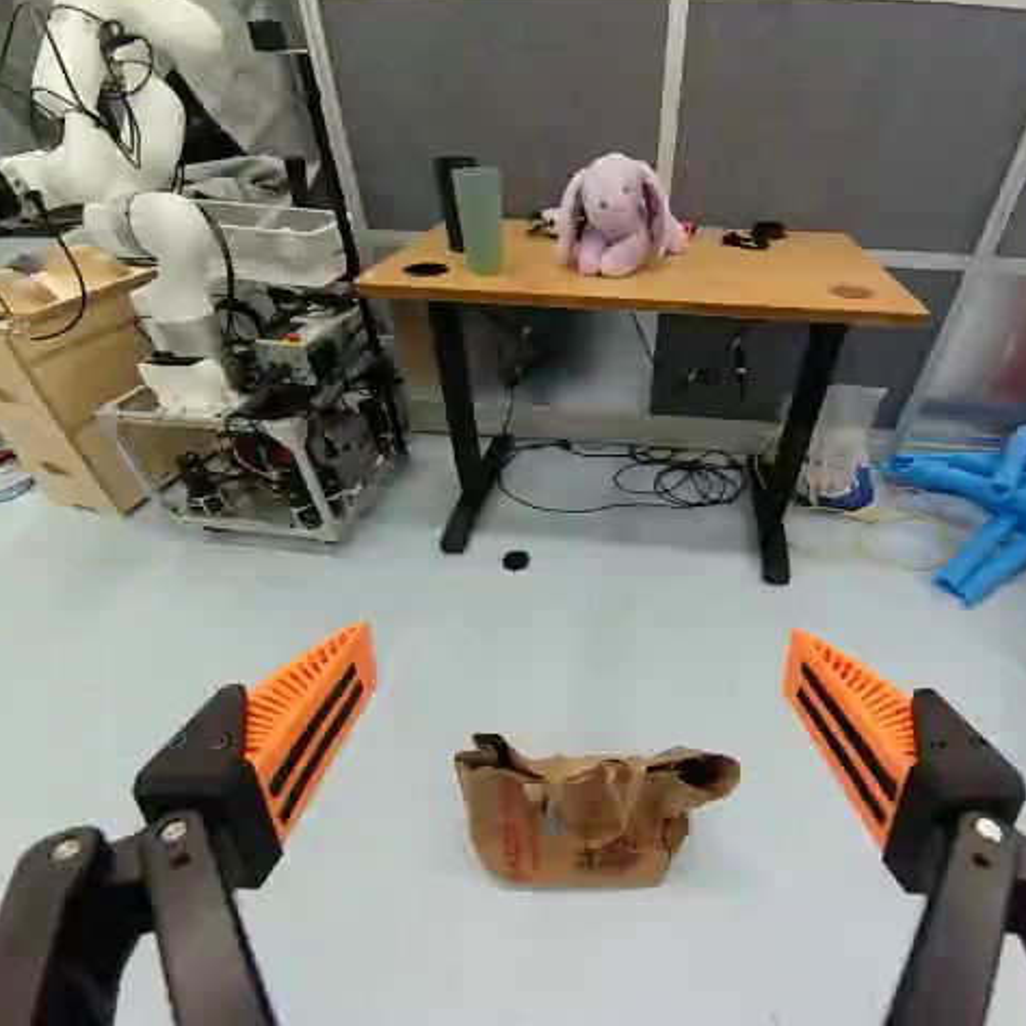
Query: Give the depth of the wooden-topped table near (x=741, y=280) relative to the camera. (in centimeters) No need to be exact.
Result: 102 centimeters
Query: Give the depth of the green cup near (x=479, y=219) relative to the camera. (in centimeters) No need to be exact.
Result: 96 centimeters
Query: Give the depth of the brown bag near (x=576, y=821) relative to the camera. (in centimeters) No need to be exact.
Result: 73 centimeters
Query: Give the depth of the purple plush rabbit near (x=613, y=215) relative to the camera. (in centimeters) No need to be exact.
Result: 97 centimeters
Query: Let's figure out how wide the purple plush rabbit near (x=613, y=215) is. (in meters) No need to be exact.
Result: 0.24 meters
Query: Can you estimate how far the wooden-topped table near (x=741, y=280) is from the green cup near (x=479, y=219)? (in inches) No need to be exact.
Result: 20 inches
